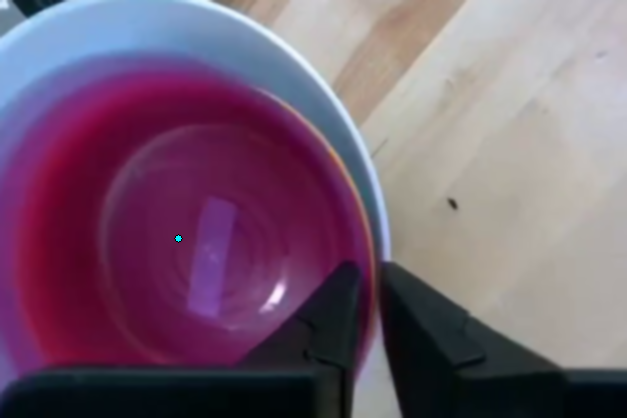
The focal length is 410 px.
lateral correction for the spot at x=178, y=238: left
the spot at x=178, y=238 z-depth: 16 centimetres
